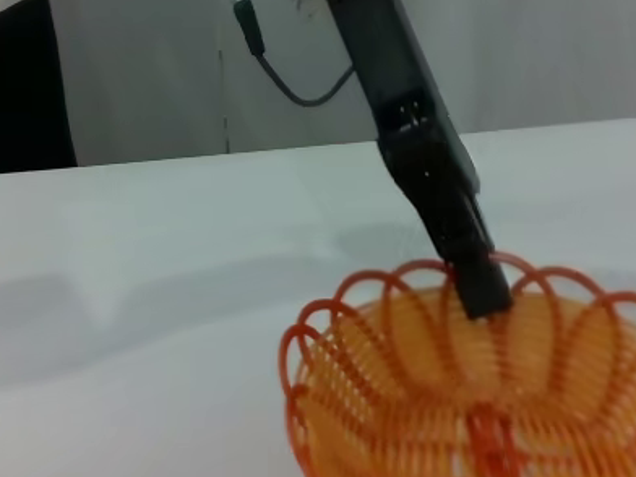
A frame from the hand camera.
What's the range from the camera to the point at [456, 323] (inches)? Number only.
17.6
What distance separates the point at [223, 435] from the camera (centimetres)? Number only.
44.2
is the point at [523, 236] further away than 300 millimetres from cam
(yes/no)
yes
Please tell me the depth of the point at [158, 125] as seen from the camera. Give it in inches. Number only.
79.2
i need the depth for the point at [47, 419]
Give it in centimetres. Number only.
45.3
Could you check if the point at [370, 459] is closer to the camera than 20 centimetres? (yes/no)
no
